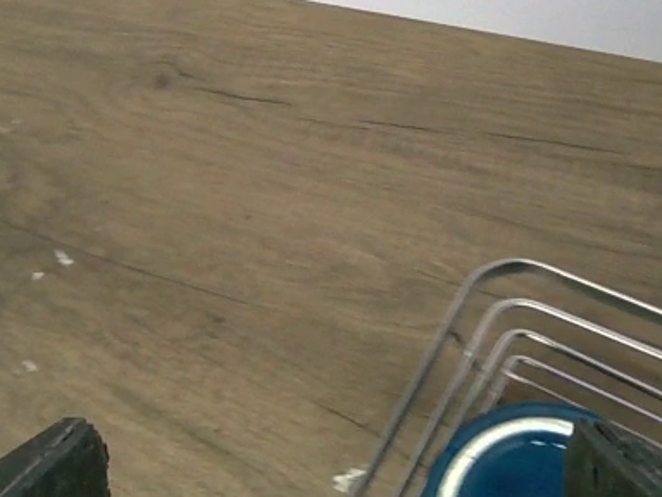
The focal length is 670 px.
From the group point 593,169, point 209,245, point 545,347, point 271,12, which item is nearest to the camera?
point 545,347

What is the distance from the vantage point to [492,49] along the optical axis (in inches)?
16.83

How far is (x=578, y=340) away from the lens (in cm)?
34.5

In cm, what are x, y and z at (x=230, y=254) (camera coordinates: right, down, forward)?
(-6.2, 0.3, 41.1)

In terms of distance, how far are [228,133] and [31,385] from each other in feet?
0.654

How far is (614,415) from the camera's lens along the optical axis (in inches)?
12.92

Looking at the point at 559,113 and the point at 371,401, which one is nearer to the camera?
the point at 371,401

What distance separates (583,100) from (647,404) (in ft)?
0.584

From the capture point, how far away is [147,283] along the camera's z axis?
16.39 inches

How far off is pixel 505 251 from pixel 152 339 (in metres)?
0.211

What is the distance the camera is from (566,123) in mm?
394

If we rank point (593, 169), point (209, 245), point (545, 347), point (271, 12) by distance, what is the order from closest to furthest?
point (545, 347) → point (593, 169) → point (209, 245) → point (271, 12)

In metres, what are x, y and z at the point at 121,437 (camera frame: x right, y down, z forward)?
(-0.118, 0.106, 0.380)

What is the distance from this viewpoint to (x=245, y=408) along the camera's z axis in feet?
1.217

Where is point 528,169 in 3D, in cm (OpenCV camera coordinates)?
(11.4, -4.6, 38.8)

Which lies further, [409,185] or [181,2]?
[181,2]

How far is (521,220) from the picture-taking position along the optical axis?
1.237ft

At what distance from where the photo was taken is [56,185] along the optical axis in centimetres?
46.5

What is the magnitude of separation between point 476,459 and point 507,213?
18.6 centimetres

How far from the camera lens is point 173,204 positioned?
43.6cm

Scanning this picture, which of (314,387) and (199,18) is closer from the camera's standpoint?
(314,387)

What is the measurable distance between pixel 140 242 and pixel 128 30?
7.37 inches

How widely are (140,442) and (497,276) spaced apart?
217 millimetres
